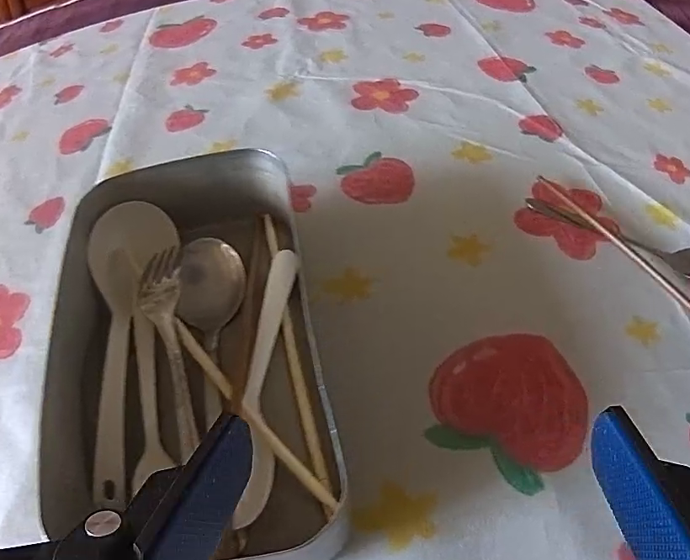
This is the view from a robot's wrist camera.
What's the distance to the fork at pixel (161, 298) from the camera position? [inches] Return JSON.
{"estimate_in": 10.6}
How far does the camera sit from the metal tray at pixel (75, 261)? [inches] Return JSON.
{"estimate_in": 9.7}
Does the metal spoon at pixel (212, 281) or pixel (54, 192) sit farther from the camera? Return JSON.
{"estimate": "pixel (54, 192)"}
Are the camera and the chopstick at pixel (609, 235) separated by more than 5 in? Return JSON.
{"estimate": true}
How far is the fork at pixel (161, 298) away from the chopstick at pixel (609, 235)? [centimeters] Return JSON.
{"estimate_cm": 27.1}
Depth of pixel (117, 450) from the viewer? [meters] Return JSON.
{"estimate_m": 0.213}
